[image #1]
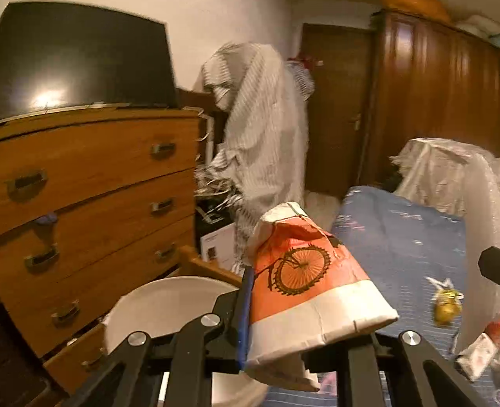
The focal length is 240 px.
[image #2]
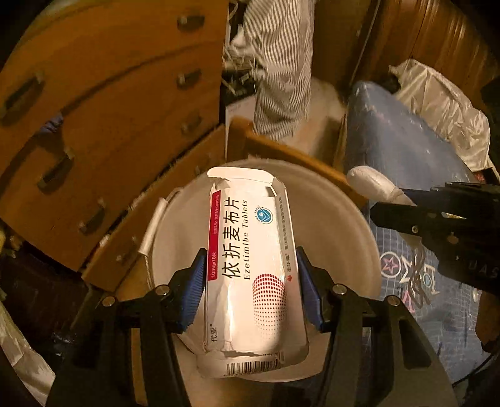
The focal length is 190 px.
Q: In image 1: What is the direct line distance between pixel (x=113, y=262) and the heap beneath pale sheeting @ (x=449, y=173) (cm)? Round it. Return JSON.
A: {"result_cm": 191}
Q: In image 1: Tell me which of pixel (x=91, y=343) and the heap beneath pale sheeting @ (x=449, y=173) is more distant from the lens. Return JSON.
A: {"result": "heap beneath pale sheeting @ (x=449, y=173)"}
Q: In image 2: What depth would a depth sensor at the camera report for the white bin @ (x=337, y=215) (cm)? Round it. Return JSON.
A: {"result_cm": 22}
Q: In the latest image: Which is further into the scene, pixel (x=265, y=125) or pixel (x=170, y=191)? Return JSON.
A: {"result": "pixel (x=265, y=125)"}
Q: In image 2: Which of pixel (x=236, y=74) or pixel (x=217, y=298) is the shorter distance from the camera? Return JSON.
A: {"result": "pixel (x=217, y=298)"}
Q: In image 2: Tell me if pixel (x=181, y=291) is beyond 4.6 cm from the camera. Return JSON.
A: {"result": true}
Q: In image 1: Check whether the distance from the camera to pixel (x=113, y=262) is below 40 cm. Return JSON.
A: {"result": false}
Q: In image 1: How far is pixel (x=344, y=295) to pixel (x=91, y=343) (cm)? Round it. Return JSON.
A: {"result_cm": 76}
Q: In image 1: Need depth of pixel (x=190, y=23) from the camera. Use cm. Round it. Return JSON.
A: {"result_cm": 105}
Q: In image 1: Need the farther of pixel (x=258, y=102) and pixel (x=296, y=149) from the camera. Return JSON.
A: {"result": "pixel (x=296, y=149)"}
